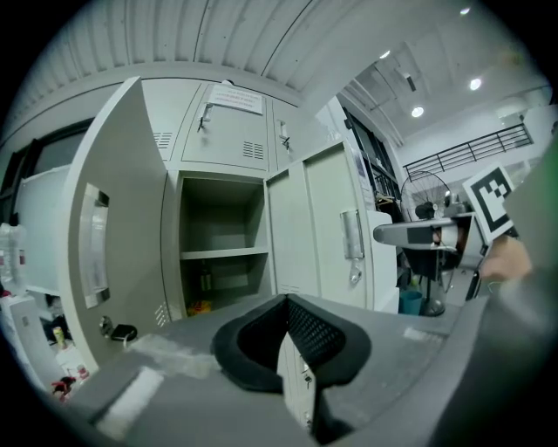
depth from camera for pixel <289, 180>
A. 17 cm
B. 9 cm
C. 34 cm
C.
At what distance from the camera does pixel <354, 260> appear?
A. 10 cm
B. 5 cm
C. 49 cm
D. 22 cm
D.
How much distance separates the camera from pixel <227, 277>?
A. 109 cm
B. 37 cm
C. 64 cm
C.
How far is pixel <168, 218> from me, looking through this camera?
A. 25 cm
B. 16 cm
A.
